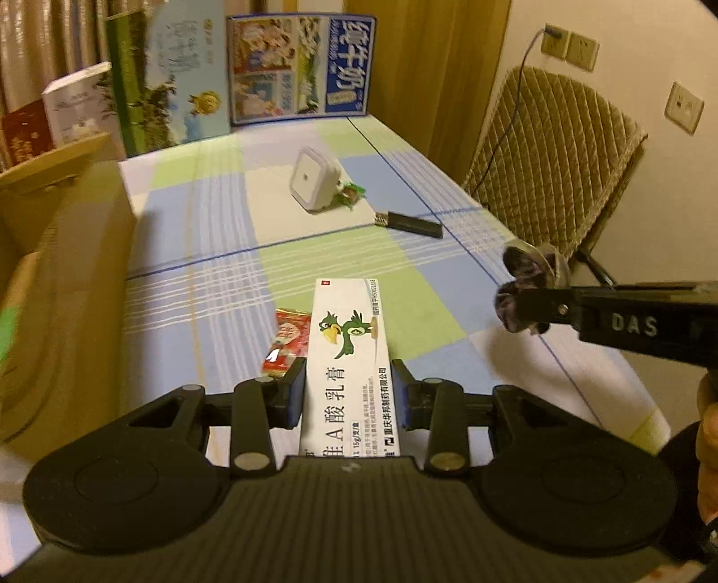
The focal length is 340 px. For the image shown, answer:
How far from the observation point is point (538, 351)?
282 mm

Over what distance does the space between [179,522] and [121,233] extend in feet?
1.162

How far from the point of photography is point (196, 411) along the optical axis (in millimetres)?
80

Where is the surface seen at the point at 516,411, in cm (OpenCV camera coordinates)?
(4.4, 3.4, 7.7)

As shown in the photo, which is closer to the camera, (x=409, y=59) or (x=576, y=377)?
(x=576, y=377)

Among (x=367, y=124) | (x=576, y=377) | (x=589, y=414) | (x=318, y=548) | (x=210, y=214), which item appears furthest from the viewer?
(x=367, y=124)

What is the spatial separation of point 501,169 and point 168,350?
0.914 metres

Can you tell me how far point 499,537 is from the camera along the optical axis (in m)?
0.038

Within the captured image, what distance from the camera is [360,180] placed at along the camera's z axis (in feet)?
1.534

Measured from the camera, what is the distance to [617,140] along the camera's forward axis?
0.501 m

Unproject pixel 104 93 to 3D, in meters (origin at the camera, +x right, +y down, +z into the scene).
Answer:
(-0.414, -0.320, 0.377)

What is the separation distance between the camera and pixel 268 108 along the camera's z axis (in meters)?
0.581

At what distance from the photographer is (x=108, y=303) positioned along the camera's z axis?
0.784ft

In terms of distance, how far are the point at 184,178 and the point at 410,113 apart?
0.635 metres

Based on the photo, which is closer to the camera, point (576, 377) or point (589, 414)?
point (589, 414)

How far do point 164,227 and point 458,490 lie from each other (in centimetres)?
41.3

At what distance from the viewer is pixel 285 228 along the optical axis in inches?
14.83

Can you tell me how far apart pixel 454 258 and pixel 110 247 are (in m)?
0.365

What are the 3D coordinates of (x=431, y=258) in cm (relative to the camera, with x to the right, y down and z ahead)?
(8.9, -2.8, 36.3)

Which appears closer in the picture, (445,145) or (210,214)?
(210,214)

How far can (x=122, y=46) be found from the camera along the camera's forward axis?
13.22 inches

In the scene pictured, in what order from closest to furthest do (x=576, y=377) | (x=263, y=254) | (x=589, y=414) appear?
(x=589, y=414) < (x=576, y=377) < (x=263, y=254)

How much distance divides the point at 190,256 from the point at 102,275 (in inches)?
4.45
